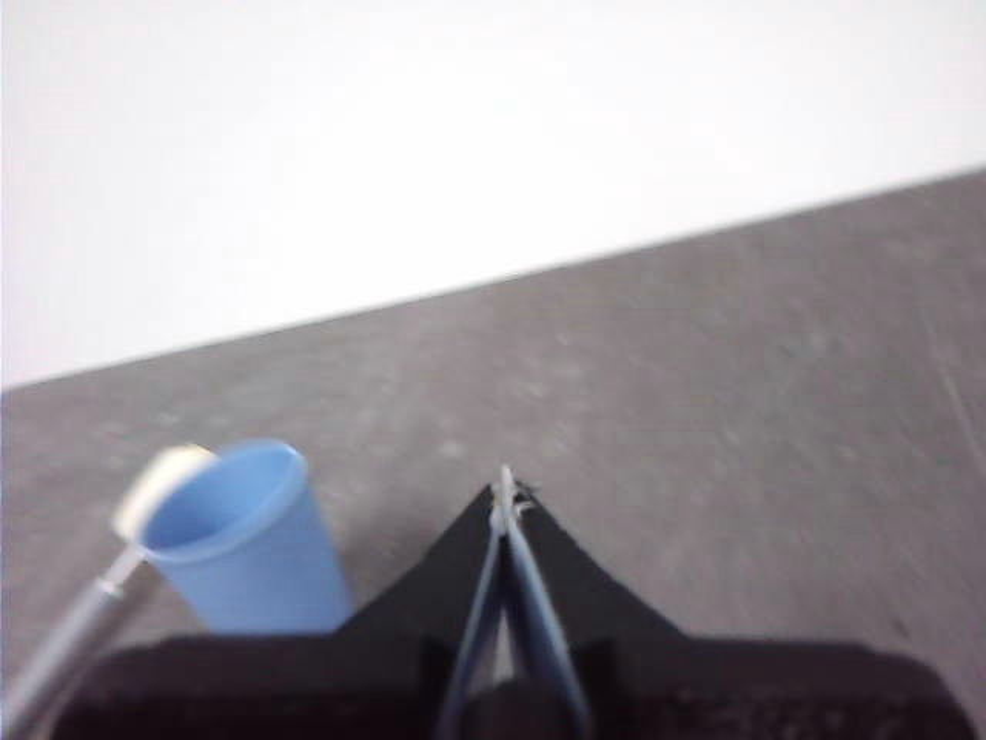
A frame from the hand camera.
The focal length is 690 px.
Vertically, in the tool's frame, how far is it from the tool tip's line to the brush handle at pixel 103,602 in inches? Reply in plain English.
Just 8.8 inches down.

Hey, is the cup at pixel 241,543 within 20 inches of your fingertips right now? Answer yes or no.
yes

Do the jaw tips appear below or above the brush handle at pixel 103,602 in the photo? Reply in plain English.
In the photo, the jaw tips are above the brush handle at pixel 103,602.

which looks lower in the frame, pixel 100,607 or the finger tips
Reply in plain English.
In the frame, pixel 100,607 appears lower than the finger tips.

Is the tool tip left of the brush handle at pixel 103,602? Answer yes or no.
no

